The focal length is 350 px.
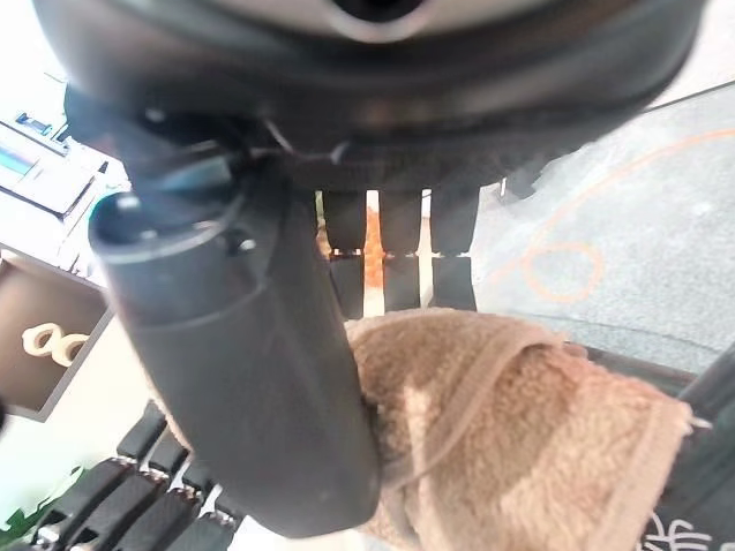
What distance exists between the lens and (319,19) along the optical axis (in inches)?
1.59

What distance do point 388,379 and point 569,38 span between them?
55 mm

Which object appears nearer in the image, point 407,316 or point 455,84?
point 455,84

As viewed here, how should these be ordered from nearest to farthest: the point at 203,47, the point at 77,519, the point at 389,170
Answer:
the point at 203,47, the point at 389,170, the point at 77,519

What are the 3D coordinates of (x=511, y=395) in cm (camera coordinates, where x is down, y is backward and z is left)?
(2.0, -5.8, -2.4)

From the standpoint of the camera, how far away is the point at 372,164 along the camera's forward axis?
0.194ft

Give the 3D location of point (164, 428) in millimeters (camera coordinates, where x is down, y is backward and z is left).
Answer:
(75, -168, 99)

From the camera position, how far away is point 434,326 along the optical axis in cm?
6.5

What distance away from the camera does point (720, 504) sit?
149 millimetres

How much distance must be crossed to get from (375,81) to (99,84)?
0.111ft

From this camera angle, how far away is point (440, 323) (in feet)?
0.215

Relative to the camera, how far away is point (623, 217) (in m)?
0.278

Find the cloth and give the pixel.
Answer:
[517,450]

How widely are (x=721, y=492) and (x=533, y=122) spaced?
0.205 m

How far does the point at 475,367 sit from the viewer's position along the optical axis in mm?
59

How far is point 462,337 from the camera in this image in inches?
2.45

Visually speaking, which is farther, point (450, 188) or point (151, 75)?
point (450, 188)
